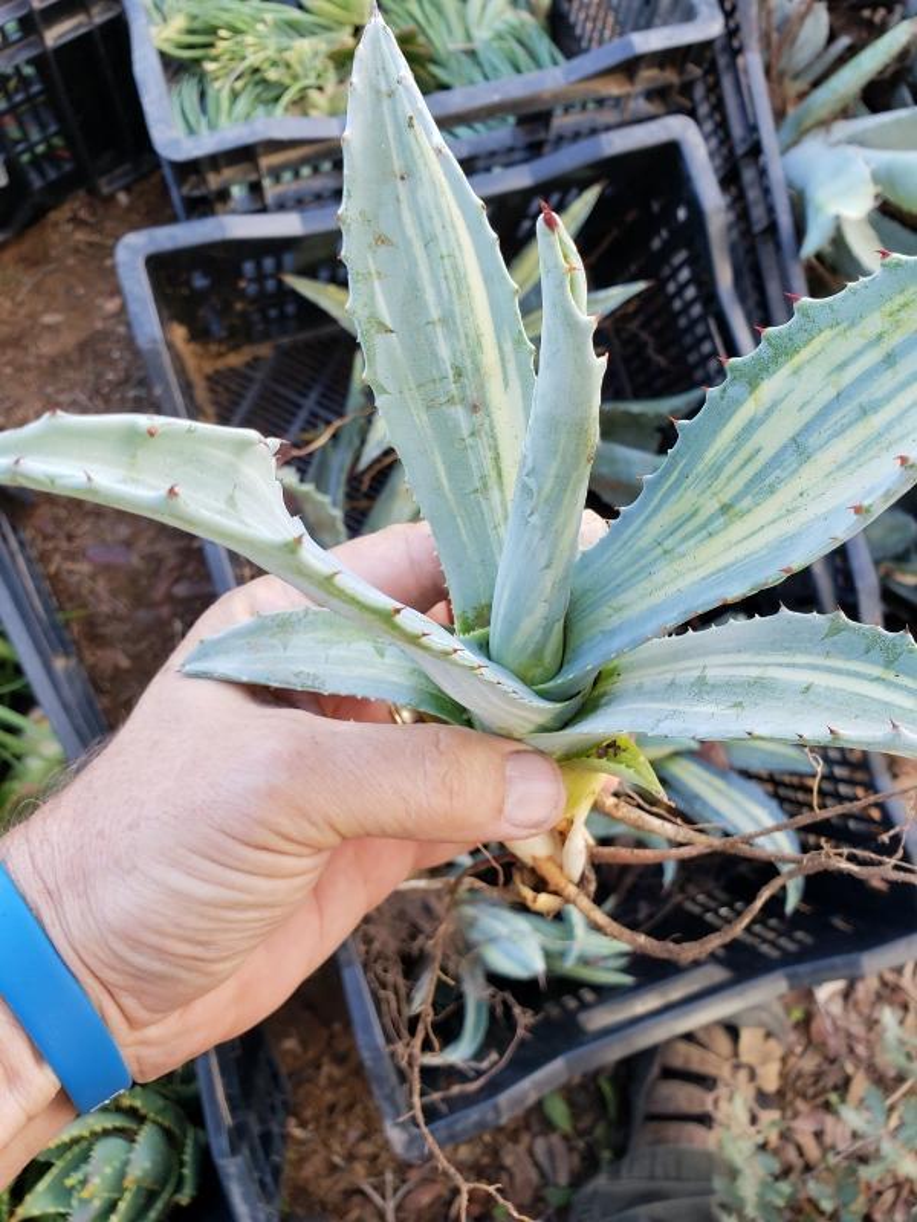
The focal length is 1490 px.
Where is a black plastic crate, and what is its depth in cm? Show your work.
Location: (309, 359)
Edge pixels: (135, 332), (722, 235)
Apparent size = sqrt((722 - 135)^2 + (332 - 235)^2) = 595 px
Physical size ≈ 29.3 cm
Distance = focal length * physical size / apparent size = 1490 * 29.3 / 595 = 73.4 cm
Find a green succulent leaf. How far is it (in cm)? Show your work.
Location: (433, 320)
Edge pixels: (373, 22), (488, 622)
Apparent size = sqrt((488 - 373)^2 + (622 - 22)^2) = 611 px
Physical size ≈ 18.5 cm
Distance = focal length * physical size / apparent size = 1490 * 18.5 / 611 = 45.1 cm
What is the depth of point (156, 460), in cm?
38.0
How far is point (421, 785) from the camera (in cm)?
48.1
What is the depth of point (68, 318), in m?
0.851
